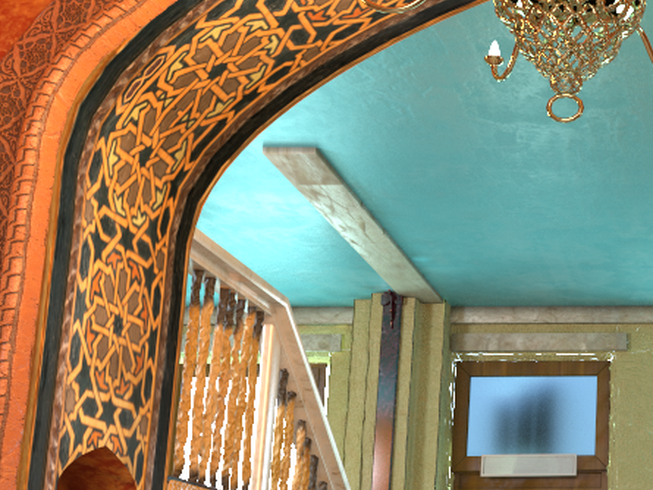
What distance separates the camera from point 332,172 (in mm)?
9190

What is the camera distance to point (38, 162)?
501 cm

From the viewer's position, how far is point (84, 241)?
5.23 m

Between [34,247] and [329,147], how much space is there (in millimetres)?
4087

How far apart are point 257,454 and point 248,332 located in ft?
2.16

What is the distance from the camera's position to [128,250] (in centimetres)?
556

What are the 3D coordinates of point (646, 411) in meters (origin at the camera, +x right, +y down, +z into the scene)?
(2.92, 1.56, 11.80)

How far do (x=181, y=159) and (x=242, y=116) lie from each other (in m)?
0.34

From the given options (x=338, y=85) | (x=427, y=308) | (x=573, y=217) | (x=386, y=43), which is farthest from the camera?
(x=427, y=308)

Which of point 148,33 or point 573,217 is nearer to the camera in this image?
point 148,33

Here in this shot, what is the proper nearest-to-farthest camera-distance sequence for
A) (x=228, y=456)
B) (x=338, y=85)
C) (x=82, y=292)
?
1. (x=82, y=292)
2. (x=228, y=456)
3. (x=338, y=85)

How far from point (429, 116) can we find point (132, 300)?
308cm

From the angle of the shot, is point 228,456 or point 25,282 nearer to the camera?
point 25,282

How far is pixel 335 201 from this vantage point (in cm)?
977

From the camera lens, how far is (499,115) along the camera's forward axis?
8005mm

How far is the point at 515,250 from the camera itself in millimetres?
10655

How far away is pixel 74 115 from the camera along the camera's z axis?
5.16 metres

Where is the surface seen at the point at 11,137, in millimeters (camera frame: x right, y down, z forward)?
(-1034, -354, 5107)

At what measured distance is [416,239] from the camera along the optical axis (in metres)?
10.6

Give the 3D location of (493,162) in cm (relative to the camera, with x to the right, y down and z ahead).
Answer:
(107, -58, 878)

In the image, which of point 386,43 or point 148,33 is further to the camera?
point 386,43

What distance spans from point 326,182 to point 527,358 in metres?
3.83

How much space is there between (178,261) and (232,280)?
784mm
